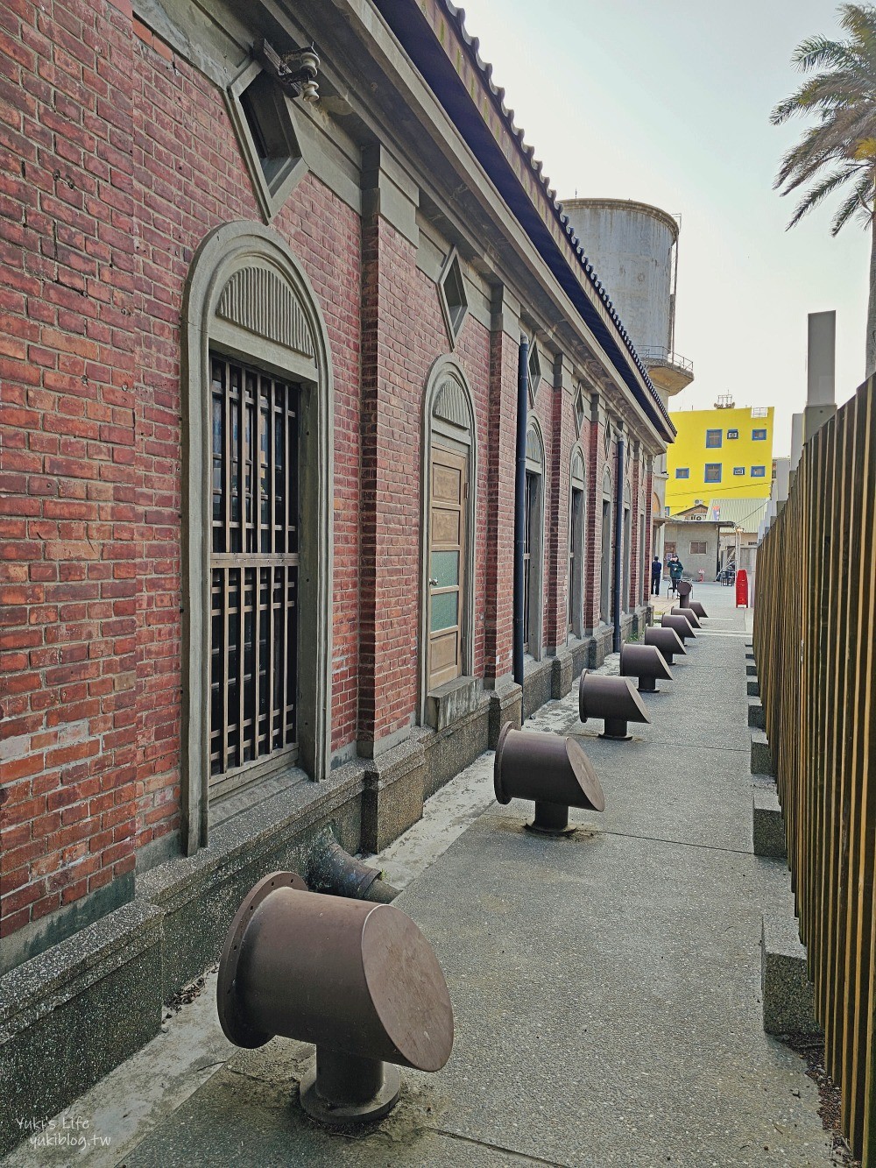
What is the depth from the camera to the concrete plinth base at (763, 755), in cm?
584.0
